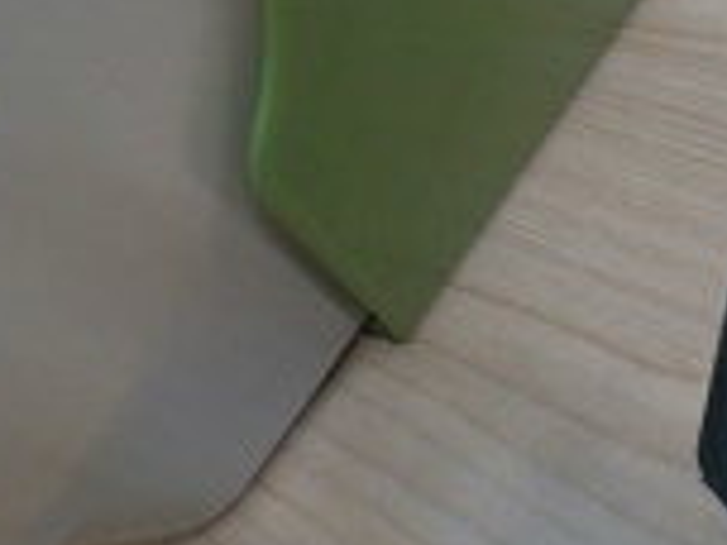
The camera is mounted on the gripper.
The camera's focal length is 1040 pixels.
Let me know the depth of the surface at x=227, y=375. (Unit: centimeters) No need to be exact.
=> 15 cm
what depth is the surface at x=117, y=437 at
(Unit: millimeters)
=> 119 mm
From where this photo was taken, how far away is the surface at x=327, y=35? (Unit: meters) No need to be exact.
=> 0.12 m
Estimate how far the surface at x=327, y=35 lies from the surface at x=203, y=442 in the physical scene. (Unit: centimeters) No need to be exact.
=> 6 cm
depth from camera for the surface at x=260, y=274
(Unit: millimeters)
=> 144 mm
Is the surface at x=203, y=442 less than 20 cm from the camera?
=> Yes
